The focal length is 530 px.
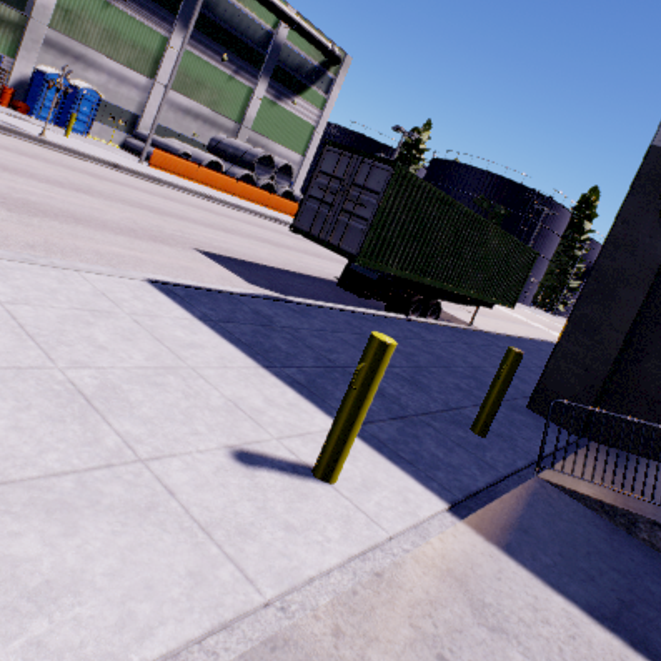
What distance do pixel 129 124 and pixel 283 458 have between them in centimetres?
3730

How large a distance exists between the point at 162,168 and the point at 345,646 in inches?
1159

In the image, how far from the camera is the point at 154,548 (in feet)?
9.56

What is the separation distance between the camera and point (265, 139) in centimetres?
4411

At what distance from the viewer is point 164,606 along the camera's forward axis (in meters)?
2.61

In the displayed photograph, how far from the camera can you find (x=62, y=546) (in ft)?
8.86

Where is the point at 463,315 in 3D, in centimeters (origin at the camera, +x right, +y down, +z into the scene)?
(586, -76, 2305)

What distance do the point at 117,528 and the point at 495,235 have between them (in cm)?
1554

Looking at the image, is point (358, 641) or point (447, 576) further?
point (447, 576)

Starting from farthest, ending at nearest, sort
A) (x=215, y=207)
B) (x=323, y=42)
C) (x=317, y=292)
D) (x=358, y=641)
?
1. (x=323, y=42)
2. (x=215, y=207)
3. (x=317, y=292)
4. (x=358, y=641)

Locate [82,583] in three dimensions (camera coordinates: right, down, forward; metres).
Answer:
(-1.09, 1.10, 2.56)

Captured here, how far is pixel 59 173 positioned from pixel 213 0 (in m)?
27.6

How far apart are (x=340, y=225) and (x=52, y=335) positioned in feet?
27.0

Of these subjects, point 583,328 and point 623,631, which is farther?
point 583,328

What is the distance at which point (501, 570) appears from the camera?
411 cm

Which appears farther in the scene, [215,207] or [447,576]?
[215,207]

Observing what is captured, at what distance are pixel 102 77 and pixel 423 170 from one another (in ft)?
168

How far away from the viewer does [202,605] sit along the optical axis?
8.85ft

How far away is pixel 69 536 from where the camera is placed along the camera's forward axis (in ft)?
9.09

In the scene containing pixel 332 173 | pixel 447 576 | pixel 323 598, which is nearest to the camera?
pixel 323 598

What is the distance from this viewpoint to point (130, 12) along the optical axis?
32280 millimetres

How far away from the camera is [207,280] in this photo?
1014 cm

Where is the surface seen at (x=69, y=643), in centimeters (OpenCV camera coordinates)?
(-101, 120, 228)
